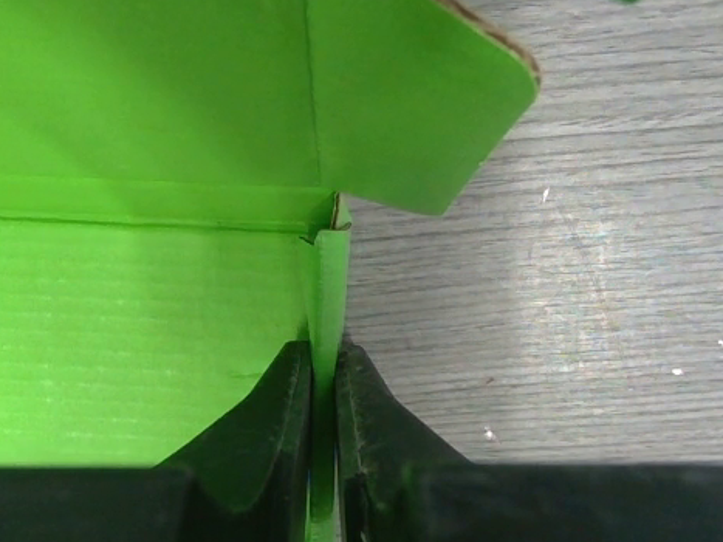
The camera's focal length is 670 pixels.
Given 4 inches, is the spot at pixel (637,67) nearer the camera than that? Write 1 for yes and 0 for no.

0

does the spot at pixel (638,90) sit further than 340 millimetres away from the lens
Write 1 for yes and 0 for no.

0

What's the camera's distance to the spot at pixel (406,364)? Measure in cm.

Looks like 15.4 centimetres.

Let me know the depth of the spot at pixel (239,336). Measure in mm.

Roughly 151 millimetres from the viewpoint.

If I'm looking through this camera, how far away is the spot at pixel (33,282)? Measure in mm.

It's 148 millimetres away.

